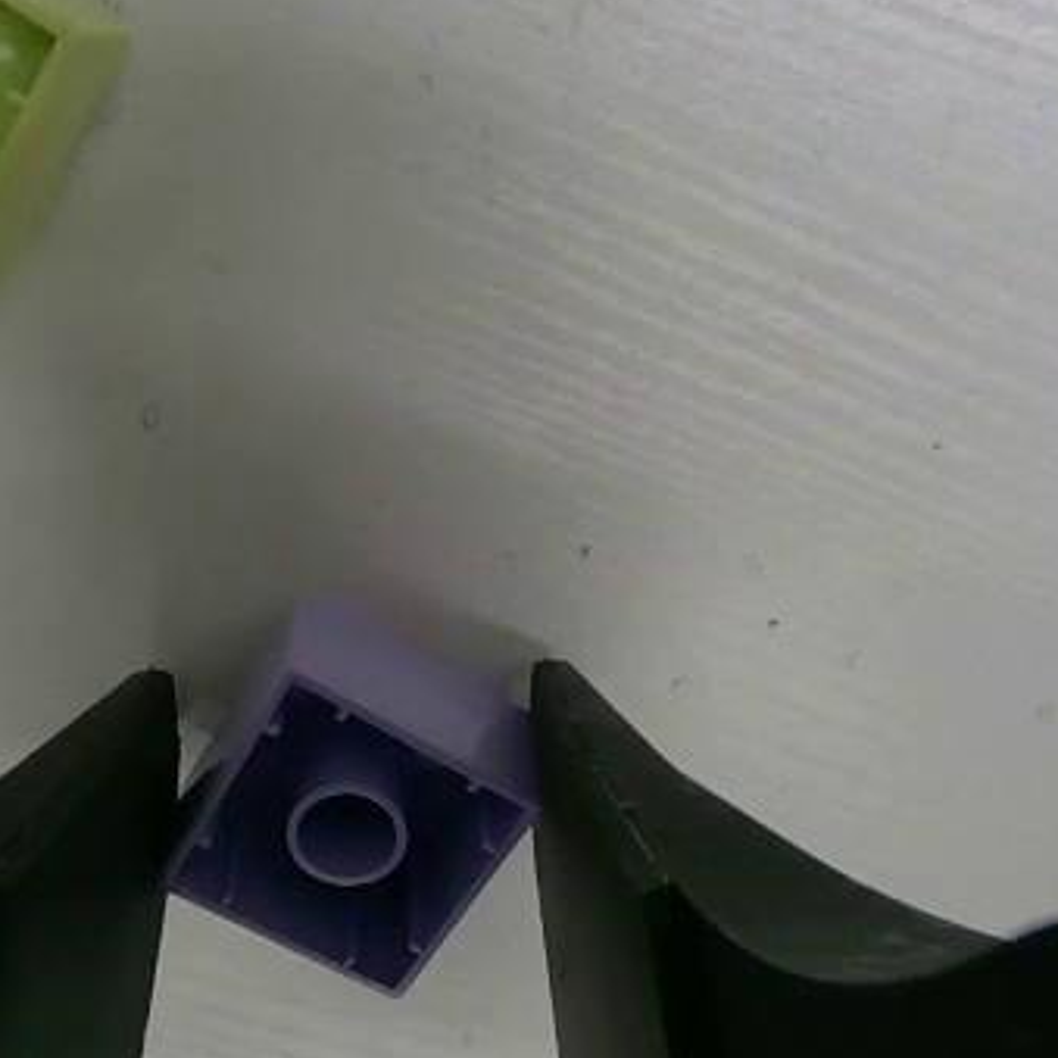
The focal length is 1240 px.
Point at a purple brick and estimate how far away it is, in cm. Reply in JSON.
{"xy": [363, 797], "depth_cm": 13.1}
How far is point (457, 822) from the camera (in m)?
0.141
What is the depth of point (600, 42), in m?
0.122
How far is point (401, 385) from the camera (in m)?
0.135
